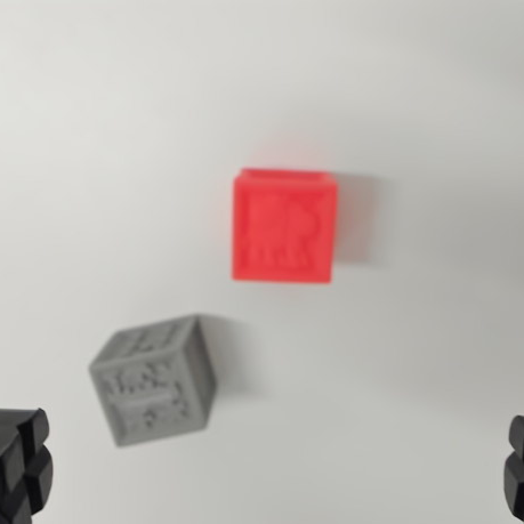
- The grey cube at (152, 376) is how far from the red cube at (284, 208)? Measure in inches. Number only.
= 4.8
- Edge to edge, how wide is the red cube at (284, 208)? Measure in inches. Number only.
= 2.0
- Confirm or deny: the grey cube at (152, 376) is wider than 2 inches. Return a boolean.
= true
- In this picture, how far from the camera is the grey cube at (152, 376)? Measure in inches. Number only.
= 12.8
